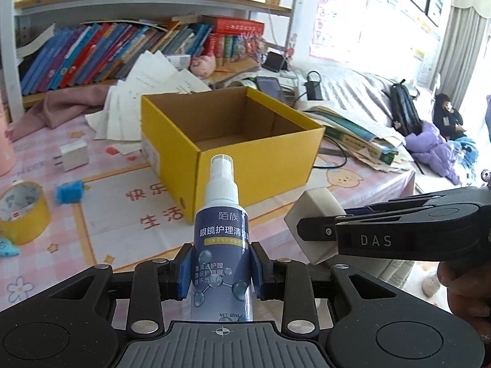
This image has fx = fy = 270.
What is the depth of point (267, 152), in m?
0.363
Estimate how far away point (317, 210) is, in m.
0.200
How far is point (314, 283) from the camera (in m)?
0.087
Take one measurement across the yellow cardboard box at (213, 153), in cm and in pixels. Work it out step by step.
Physical span ≈ 29.3 cm
Edge pixels: (148, 159), (319, 145)
Apparent span = √((319 − 148)² + (159 − 145)²) = 172 px
